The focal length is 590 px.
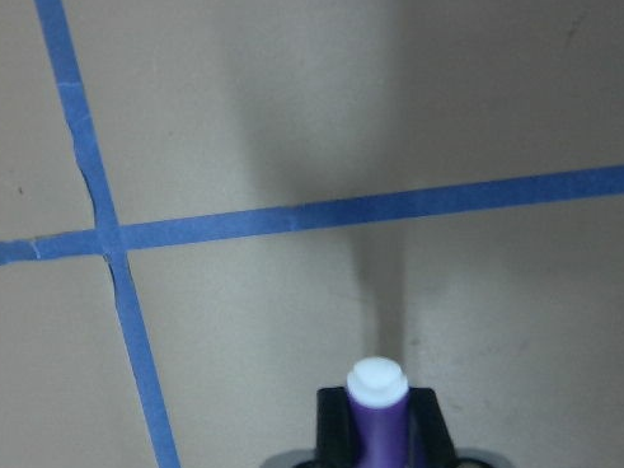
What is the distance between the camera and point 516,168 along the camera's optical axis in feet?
0.65

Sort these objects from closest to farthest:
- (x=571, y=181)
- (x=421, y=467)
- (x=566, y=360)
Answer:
(x=421, y=467) < (x=571, y=181) < (x=566, y=360)

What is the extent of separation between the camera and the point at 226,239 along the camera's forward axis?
22.1cm

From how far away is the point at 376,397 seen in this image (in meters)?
0.15

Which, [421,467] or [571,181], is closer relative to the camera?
[421,467]

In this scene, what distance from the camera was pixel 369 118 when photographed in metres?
0.20

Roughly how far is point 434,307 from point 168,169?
11.0 cm

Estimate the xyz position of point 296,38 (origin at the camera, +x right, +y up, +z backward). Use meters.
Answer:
(-0.005, 0.065, -0.195)

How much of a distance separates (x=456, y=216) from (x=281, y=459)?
0.12 metres

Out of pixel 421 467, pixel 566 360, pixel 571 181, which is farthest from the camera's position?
pixel 566 360

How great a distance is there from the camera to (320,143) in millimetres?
205

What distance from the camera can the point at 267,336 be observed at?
0.759 ft

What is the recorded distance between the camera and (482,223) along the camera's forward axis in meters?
0.20

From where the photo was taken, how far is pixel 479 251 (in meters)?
0.21

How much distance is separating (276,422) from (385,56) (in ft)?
0.49

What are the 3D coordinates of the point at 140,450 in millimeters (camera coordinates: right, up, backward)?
(-73, -92, -257)

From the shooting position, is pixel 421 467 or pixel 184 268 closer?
pixel 421 467

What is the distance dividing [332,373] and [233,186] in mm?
82

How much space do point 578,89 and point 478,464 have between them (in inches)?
5.06

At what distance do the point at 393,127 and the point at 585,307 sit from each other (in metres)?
0.09

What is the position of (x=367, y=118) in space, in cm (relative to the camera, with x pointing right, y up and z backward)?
(1.9, 3.9, -20.0)

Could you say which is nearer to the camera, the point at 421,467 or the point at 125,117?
the point at 421,467

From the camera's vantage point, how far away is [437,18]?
187 millimetres
